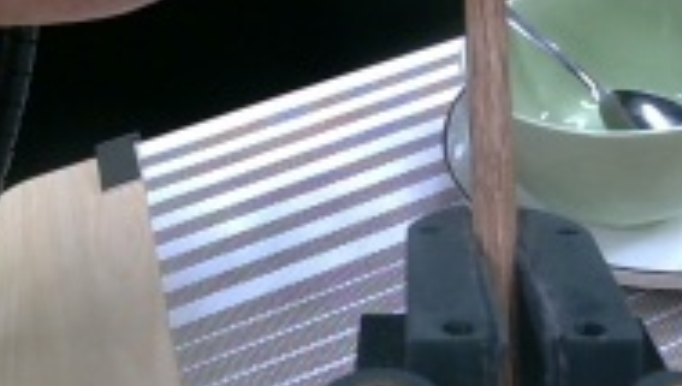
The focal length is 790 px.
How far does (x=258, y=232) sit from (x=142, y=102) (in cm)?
91.4

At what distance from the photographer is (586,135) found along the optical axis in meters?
0.25

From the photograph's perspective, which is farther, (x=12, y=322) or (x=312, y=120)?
(x=312, y=120)

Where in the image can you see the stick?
(488, 66)

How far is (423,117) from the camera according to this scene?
0.41 metres

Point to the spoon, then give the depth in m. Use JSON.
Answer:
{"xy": [553, 52], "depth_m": 0.330}

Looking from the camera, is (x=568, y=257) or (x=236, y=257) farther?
(x=236, y=257)

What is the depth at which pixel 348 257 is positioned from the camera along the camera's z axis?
13.15 inches

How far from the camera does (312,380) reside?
286 mm

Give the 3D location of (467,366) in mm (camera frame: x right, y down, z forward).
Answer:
(13, 18, 78)

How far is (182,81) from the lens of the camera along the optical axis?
123.1cm

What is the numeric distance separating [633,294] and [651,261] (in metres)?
0.02

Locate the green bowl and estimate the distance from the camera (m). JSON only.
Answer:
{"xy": [644, 81], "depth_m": 0.334}

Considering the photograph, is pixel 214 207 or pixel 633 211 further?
pixel 214 207

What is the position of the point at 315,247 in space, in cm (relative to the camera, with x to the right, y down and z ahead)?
(-1.0, 2.4, 34.4)

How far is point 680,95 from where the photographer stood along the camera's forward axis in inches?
12.80

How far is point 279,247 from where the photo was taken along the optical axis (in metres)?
0.35

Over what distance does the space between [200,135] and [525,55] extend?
0.620 feet

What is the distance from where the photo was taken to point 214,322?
0.32m

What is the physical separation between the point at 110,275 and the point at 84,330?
0.03m
